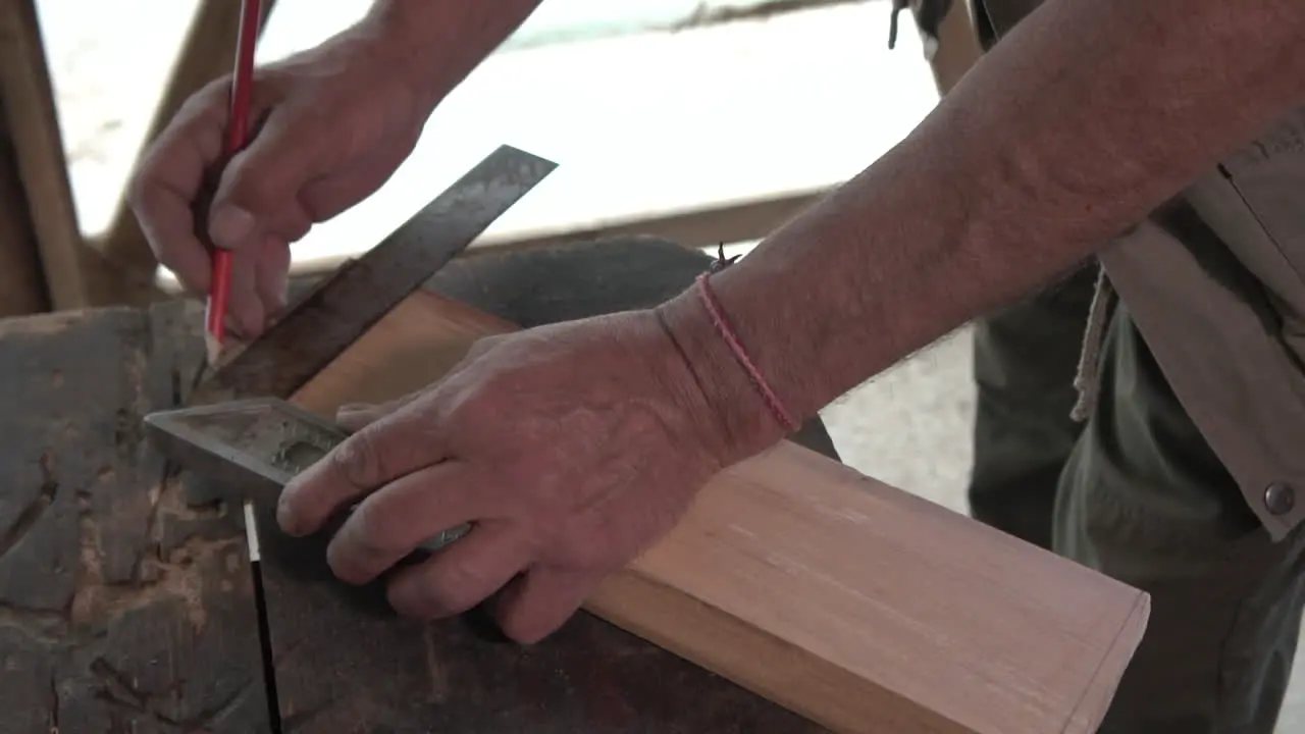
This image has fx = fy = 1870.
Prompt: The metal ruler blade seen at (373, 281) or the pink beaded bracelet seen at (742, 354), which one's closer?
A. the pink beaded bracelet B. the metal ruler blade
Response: A.

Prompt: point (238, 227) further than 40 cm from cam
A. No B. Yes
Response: B.

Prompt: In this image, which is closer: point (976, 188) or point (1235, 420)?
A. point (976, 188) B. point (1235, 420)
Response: A.

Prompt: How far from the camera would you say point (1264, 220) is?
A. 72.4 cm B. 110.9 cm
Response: A.

